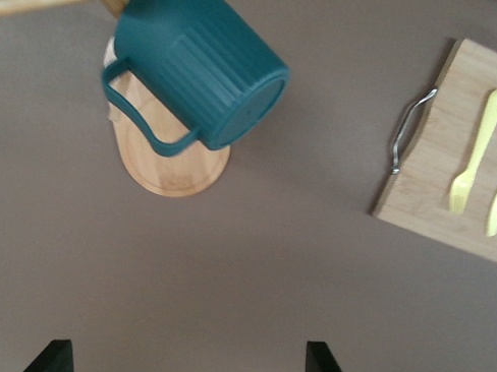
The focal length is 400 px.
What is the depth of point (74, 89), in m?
0.477
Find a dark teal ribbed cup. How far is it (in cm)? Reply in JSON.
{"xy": [184, 43], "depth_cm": 23.6}
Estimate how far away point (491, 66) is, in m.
0.479
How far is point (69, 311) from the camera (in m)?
0.551
